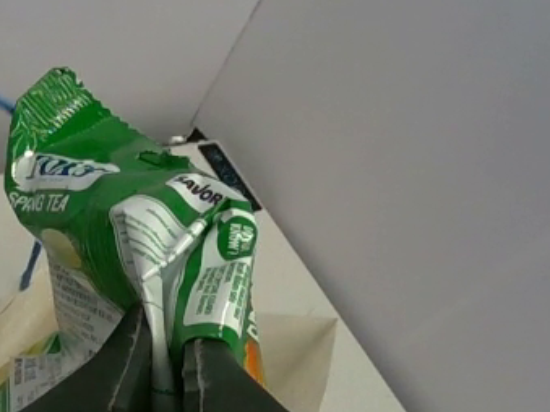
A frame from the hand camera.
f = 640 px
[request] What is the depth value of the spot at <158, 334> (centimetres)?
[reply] I'd estimate 12.1 cm.
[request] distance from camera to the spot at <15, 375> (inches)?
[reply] Close to 6.5 in.
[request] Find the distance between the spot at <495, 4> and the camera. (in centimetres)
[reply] I'd say 56.6 cm.
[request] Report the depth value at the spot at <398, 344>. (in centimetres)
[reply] I'd estimate 69.6 cm.
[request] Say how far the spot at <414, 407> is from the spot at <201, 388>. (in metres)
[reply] Looks like 0.654 m.
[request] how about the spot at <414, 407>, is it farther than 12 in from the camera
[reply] Yep
